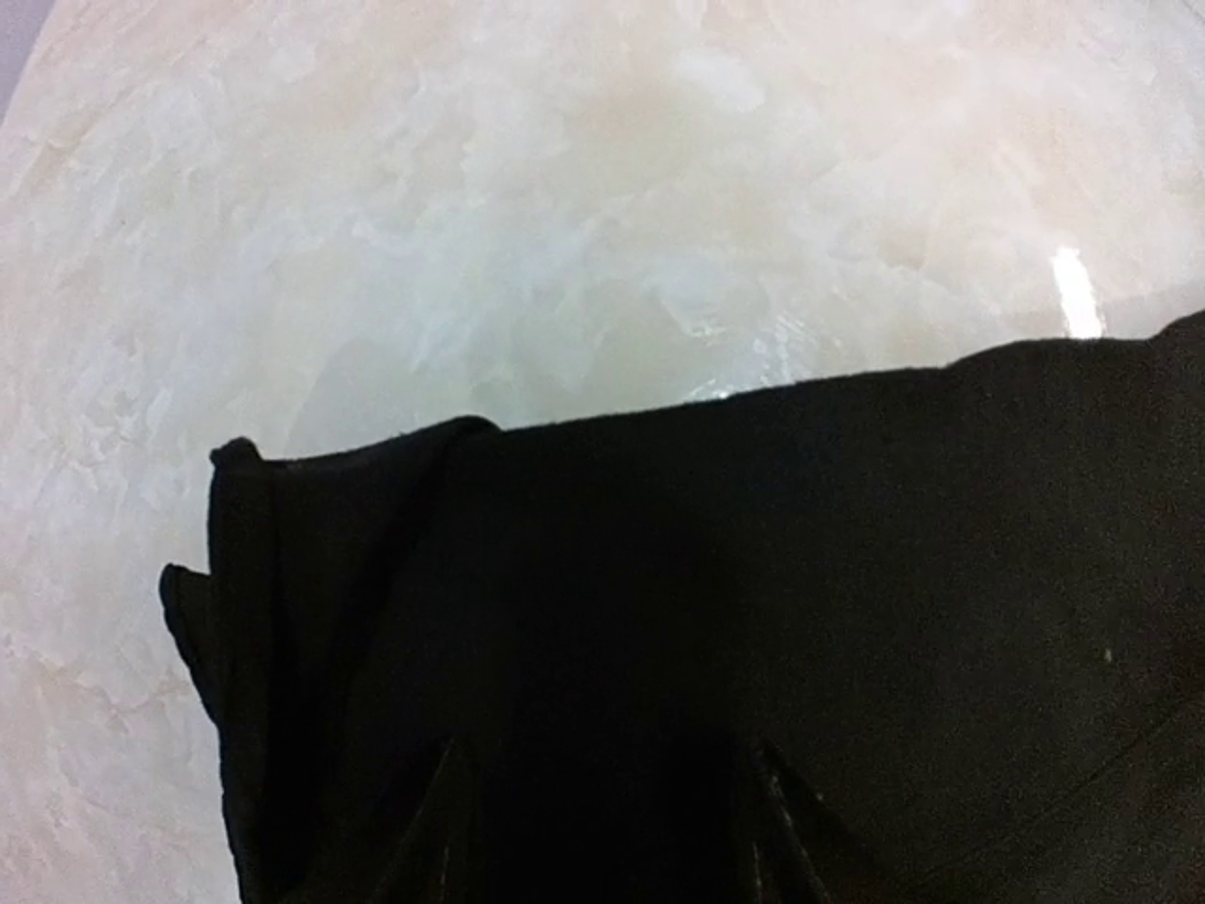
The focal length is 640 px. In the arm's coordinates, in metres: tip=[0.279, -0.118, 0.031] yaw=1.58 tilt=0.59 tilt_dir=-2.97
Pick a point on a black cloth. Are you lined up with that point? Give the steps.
Black cloth: pixel (851, 639)
Where the gripper would land: (603, 762)
Gap right in the picture ≈ 0.042 m
Gap up in the picture ≈ 0.021 m
Picture right, in the arm's axes = (cos(yaw), sin(yaw)) = (cos(1.58), sin(1.58)) = (-0.009, 1.000)
Picture up, in the arm's axes = (-sin(yaw), cos(yaw)) = (-1.000, -0.009)
Move = gap right · picture right + gap up · picture up = 0.042 · (-0.009, 1.000) + 0.021 · (-1.000, -0.009) = (-0.021, 0.042) m
New position = tip + move = (0.279, -0.118) + (-0.021, 0.042) = (0.258, -0.076) m
Length of the move = √((-0.021)² + 0.042²) = 0.047 m
Lined up (within 0.02 m)? 0.047 ≥ 0.02, so no
